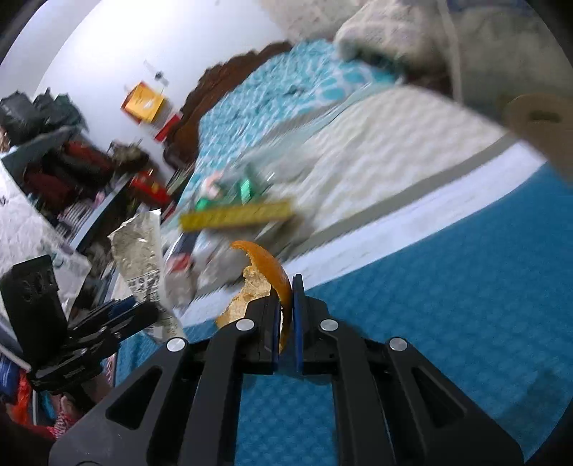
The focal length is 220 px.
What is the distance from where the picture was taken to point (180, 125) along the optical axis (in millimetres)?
1894

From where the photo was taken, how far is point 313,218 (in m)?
0.248

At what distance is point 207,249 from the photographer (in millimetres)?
295

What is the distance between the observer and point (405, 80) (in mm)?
427

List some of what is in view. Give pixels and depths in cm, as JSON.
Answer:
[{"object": "dark headboard", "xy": [222, 79], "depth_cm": 174.4}, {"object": "pale patterned blanket", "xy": [394, 143], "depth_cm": 24.3}, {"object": "wrapper", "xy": [143, 258], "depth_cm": 14.8}, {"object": "blue bedspread", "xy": [447, 286], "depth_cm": 11.4}]

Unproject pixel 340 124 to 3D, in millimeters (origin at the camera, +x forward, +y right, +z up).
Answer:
(359, 99, 193)

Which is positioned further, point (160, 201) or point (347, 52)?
point (160, 201)

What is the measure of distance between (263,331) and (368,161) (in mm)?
241

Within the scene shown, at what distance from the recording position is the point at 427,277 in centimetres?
12.9

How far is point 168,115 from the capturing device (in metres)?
1.808

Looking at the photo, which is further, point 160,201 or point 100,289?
point 160,201

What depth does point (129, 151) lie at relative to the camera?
1.678 m

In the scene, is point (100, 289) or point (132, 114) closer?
point (100, 289)

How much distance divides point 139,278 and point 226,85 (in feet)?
7.386

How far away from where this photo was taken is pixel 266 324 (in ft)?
0.265

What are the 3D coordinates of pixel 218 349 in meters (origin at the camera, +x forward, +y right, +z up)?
(0.063, -0.022, -0.039)

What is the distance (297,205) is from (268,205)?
2.95 inches

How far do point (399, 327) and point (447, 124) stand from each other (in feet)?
0.813
